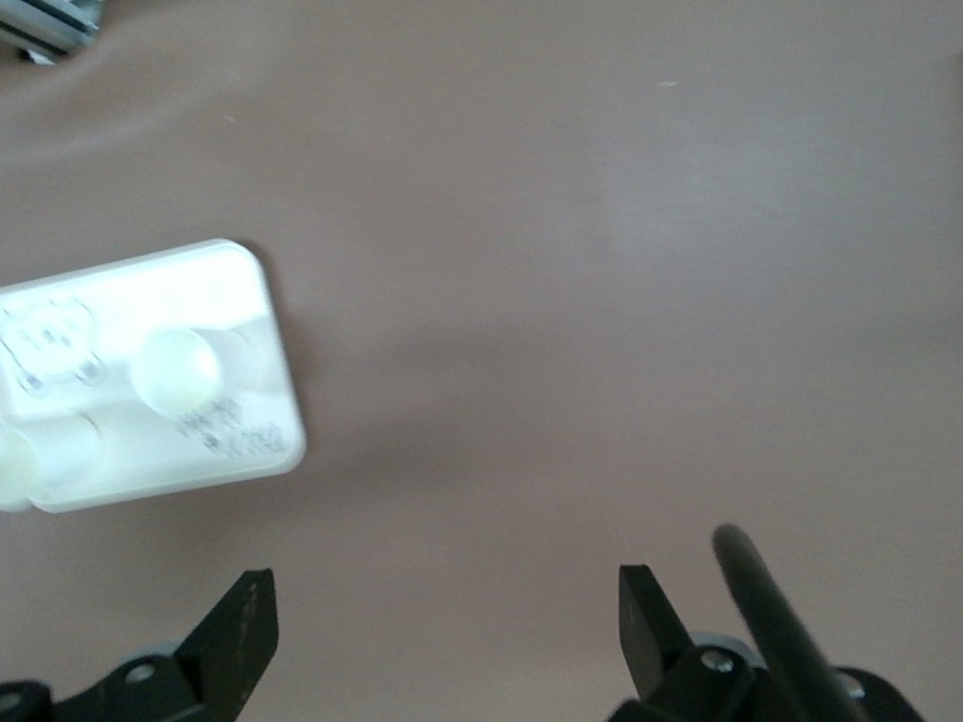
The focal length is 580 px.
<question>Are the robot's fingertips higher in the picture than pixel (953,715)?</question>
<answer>Yes.</answer>
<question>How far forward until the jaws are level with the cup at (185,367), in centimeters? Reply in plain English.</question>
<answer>Looking down the gripper's axis, the fingertips are behind the cup at (185,367) by 33.7 centimeters.</answer>
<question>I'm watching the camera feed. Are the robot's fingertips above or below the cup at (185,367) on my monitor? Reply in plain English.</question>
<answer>In the picture, the robot's fingertips are below the cup at (185,367).</answer>
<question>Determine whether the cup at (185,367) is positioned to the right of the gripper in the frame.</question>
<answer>no</answer>
